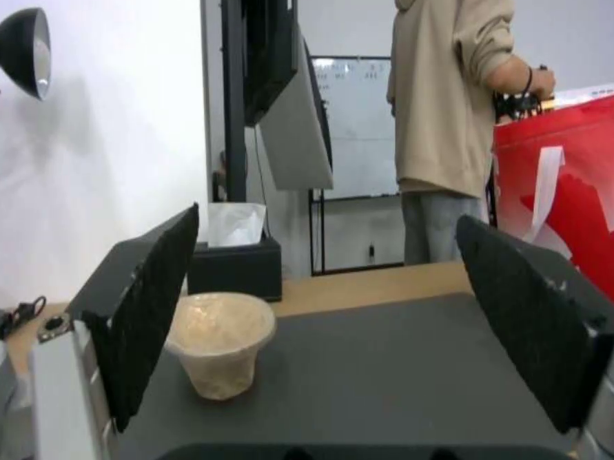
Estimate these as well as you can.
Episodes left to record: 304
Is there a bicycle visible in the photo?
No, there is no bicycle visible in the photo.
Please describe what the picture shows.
The picture shows a tabletop with a dark grey mat and a tan bowl seen between two black gripper fingers, with a tissue pack in a black box, a red and white bag, a whiteboard and a person in a beige hooded sweatshirt beyond.
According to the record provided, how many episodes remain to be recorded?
304 episodes.
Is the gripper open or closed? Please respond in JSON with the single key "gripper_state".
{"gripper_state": "open"}
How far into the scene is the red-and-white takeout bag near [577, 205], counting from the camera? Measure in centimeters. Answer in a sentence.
The distance from the camera to the red-and-white takeout bag near [577, 205] is 48.4 centimetres.
